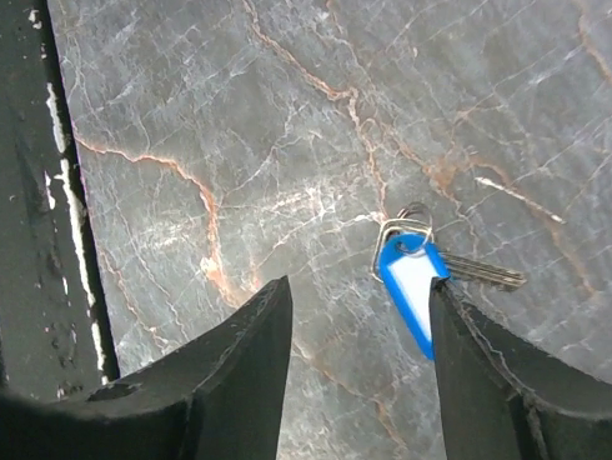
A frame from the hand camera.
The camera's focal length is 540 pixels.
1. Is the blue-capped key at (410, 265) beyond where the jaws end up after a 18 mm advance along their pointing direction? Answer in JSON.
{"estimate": true}
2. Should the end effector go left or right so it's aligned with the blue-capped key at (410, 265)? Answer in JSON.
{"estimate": "right"}
